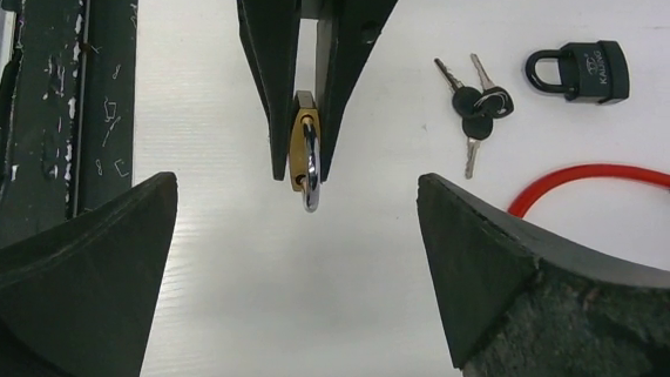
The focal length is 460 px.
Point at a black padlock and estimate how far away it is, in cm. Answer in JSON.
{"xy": [593, 69], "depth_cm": 40.3}
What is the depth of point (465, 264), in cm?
10.6
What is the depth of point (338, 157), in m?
0.371
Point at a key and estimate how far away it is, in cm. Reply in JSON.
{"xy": [496, 102], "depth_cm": 39.5}
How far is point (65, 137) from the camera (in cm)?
34.1
